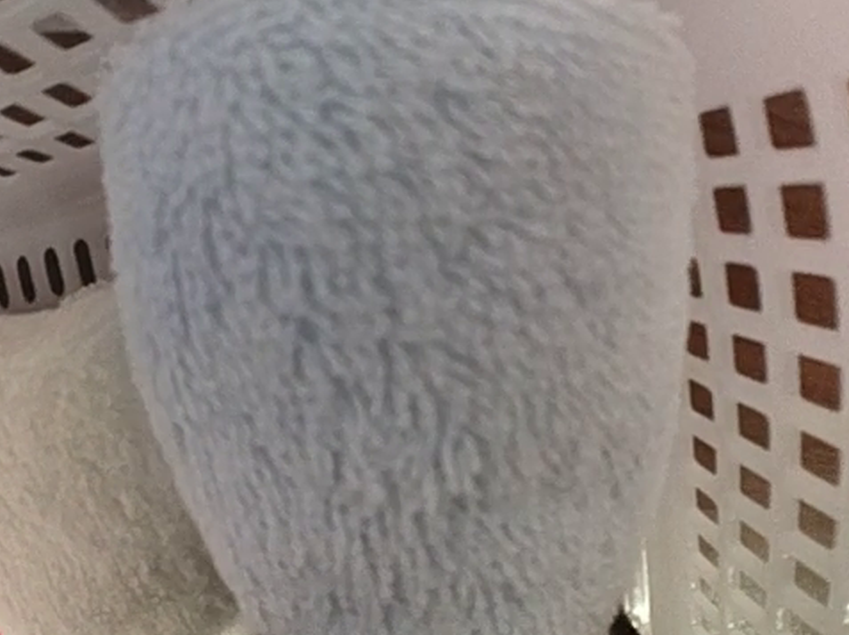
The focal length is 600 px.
To line the gripper up with the towel at column 401, row 166, it should move 0 inches left and 3 inches up.
The range from the camera to the towel at column 401, row 166 is 2 inches.
